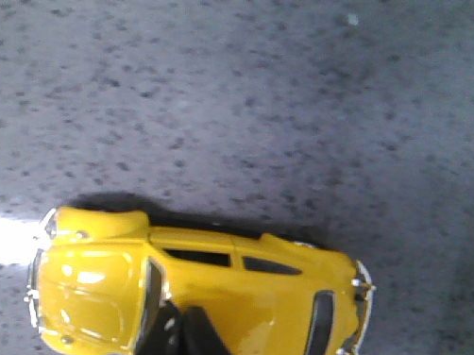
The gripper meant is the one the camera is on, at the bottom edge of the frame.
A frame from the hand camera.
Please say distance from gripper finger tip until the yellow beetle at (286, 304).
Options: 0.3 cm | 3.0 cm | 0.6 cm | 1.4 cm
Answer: 3.0 cm
